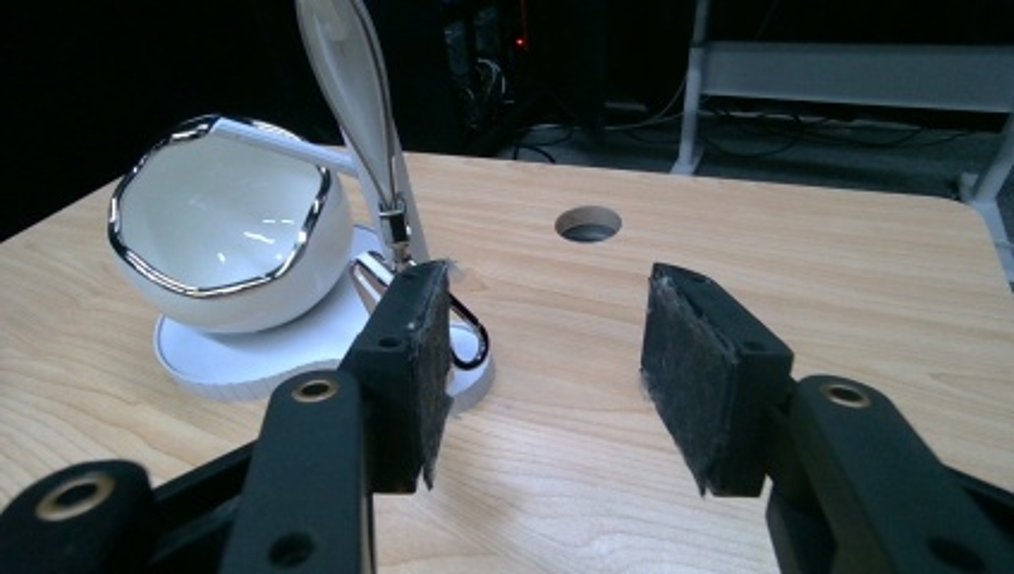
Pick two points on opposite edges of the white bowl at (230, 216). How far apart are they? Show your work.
True span ≈ 13.4 cm
Opposite edges: (120, 185), (333, 282)
Span in the image = √((333 - 120)² + (282 - 185)²) = 234 px
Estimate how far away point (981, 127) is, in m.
1.594
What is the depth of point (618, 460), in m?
0.245
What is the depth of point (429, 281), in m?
0.098
